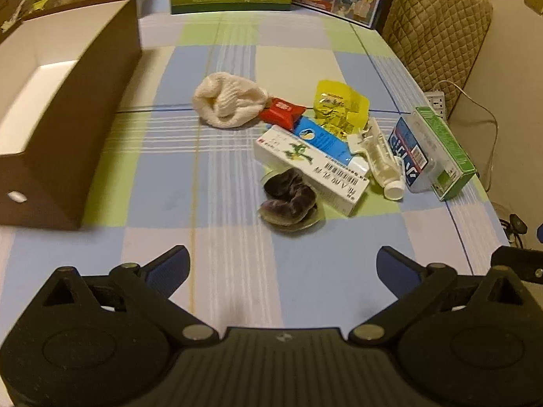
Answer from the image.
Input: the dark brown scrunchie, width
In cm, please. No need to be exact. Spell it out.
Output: five centimetres
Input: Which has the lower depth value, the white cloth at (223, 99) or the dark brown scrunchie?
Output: the dark brown scrunchie
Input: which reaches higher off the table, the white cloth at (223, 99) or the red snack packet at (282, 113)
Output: the white cloth
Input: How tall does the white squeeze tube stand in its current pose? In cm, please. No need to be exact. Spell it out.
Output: five centimetres
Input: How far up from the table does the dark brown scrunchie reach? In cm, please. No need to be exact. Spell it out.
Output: four centimetres
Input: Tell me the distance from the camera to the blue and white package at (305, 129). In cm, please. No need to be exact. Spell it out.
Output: thirty-six centimetres
